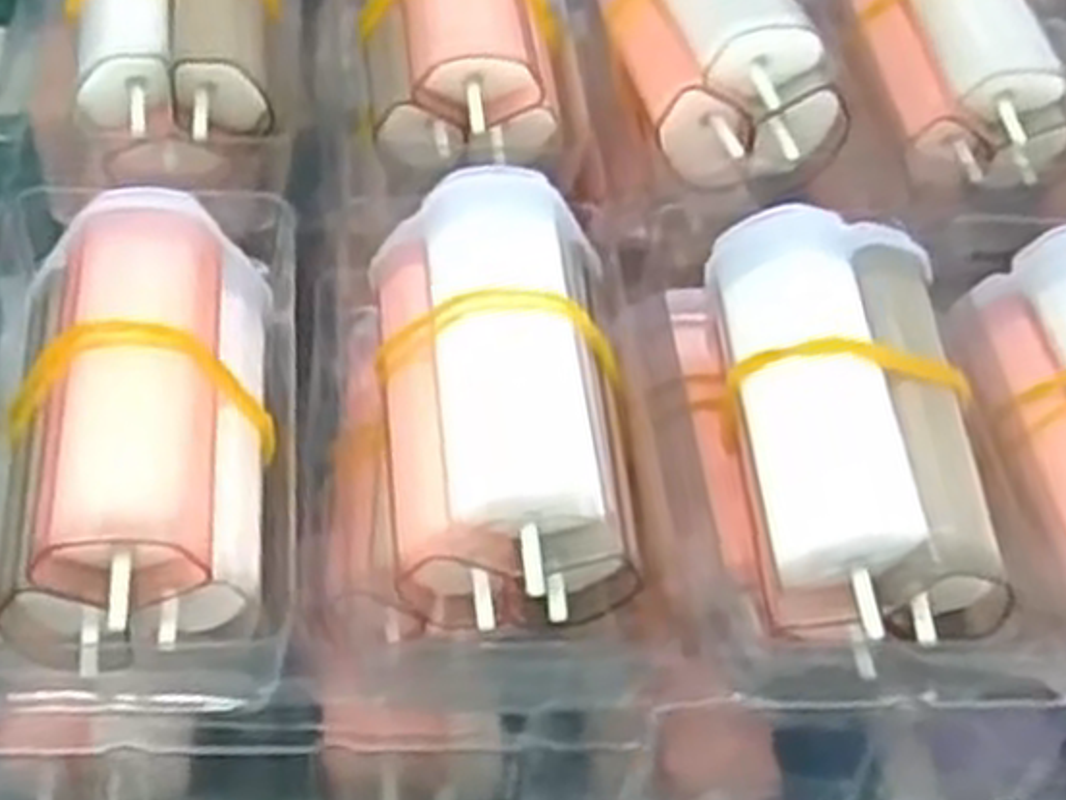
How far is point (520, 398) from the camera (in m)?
0.210
